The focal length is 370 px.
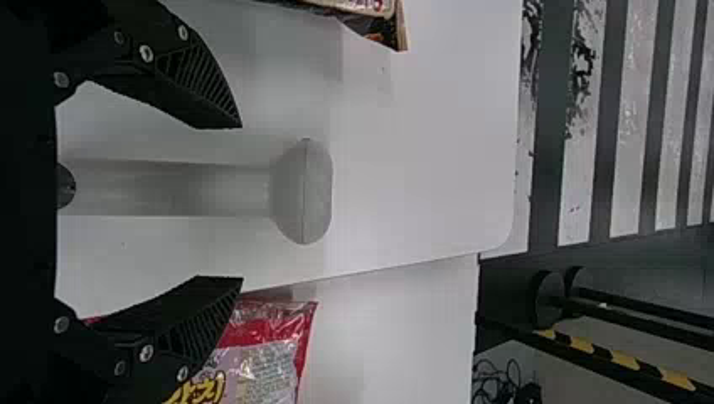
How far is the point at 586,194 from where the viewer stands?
226.2cm

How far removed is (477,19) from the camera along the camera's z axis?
392 mm

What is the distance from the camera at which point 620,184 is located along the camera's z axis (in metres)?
2.56

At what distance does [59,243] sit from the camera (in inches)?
7.89

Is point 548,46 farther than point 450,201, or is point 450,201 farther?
point 548,46

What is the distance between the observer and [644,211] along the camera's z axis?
2.89 metres

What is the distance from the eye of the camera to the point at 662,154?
9.966 ft

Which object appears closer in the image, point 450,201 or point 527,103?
point 450,201

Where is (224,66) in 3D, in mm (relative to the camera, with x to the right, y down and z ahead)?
(-93, -91, 246)

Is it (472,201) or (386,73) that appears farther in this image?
(472,201)

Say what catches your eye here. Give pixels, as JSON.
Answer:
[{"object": "scanner", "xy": [302, 192]}]

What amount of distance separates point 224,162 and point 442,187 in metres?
0.22

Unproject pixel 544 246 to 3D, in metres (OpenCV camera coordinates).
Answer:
(1.000, 0.254, 2.002)

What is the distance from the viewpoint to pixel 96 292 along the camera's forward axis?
0.21 meters

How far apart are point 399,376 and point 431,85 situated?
0.32 m

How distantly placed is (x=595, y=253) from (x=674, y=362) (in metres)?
0.80

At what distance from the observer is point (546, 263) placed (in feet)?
6.64

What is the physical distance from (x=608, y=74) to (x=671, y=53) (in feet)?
3.99
